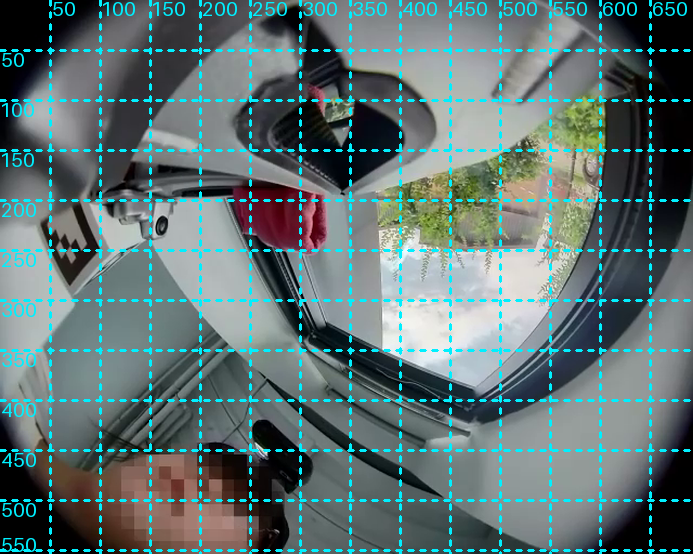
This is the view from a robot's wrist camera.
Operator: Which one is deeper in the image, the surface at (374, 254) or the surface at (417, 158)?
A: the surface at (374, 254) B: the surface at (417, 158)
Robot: A
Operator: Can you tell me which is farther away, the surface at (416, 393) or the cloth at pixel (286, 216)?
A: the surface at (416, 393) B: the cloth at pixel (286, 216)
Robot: A
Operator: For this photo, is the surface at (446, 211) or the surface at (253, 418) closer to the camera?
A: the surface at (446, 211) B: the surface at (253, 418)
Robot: B
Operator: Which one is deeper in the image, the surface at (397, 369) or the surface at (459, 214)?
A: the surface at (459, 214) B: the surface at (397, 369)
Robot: A
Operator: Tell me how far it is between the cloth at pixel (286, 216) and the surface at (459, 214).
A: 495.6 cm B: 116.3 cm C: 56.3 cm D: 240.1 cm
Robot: D
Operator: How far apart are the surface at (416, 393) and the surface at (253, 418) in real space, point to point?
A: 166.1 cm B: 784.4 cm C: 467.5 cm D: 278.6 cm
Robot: A
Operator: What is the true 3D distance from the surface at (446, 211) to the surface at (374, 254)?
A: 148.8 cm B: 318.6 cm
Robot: A
